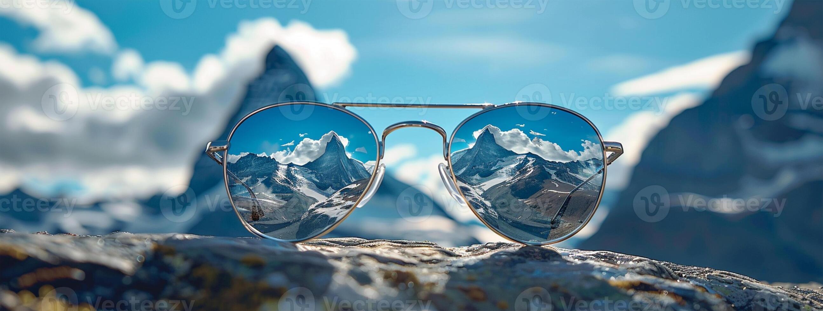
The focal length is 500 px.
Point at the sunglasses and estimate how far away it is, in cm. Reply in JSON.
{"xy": [479, 167], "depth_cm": 16.7}
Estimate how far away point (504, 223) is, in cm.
16.1
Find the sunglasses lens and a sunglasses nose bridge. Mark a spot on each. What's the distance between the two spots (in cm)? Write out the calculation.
Sunglasses lens: at (530, 170), depth ≈ 16.2 cm
Sunglasses nose bridge: at (415, 125), depth ≈ 17.3 cm
Offset in the image plane ≈ 4.0 cm
Depth offset = 17.3 - 16.2 = 1.1 cm
Distance = √(offset in the image plane² + depth offset²) = √(4.0² + 1.1²) = 4.1 cm
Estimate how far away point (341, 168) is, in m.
0.166
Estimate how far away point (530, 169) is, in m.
0.163
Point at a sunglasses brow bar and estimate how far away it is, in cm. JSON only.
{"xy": [412, 104], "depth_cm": 17.7}
